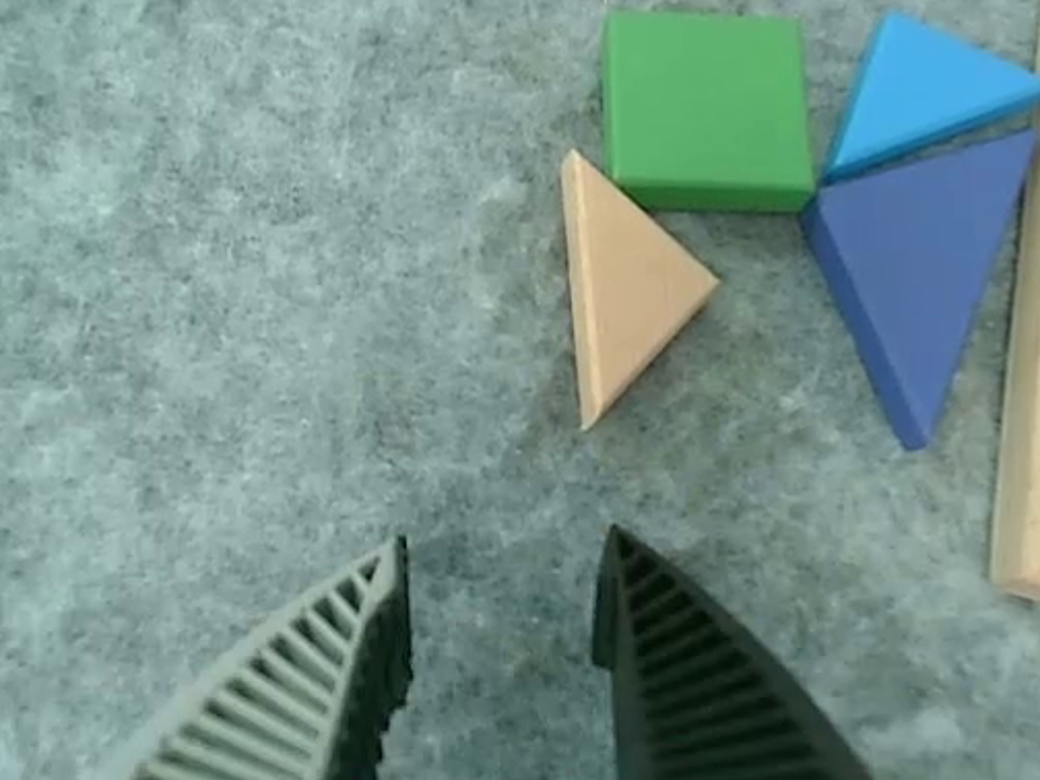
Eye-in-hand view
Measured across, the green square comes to 1.4 inches.
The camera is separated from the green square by 6.4 inches.
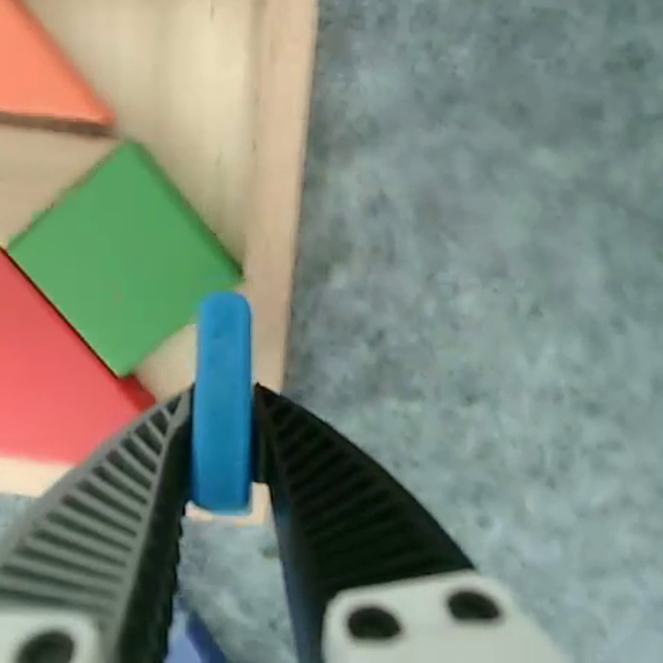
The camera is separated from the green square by 5.2 inches.
